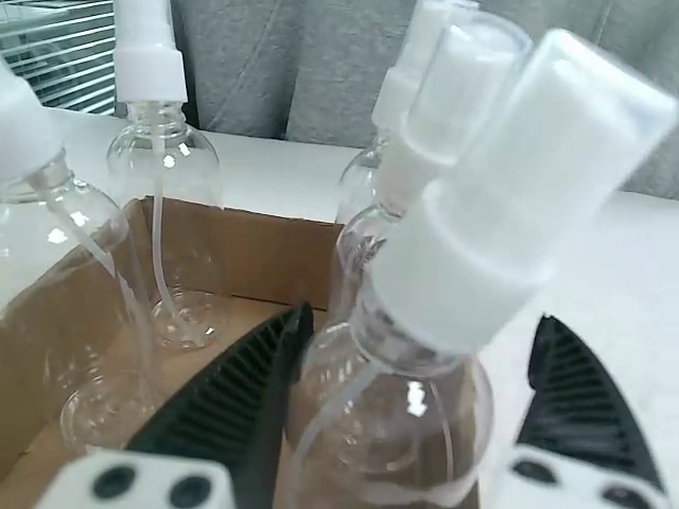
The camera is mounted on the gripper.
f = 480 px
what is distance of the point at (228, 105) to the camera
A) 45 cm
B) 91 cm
A
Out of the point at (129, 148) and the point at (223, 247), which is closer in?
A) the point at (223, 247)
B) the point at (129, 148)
B
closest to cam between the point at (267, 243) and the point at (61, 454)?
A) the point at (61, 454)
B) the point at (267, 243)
A
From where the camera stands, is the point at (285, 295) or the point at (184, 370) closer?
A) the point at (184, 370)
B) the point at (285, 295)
A
